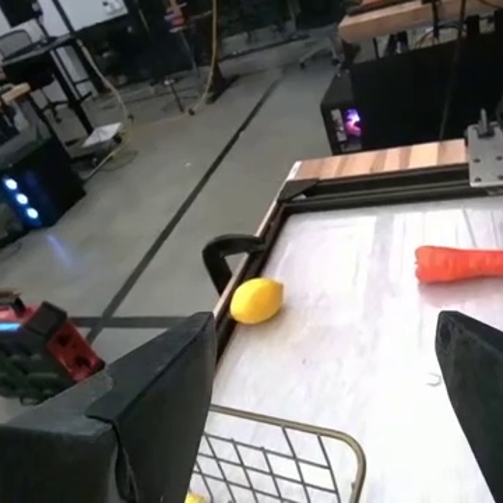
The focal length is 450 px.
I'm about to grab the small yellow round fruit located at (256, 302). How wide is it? approx. 0.060 m
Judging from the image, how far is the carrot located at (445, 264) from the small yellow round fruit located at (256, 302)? approx. 0.219 m
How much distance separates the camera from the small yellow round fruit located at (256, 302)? approx. 0.537 m
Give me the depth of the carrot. approx. 0.501 m
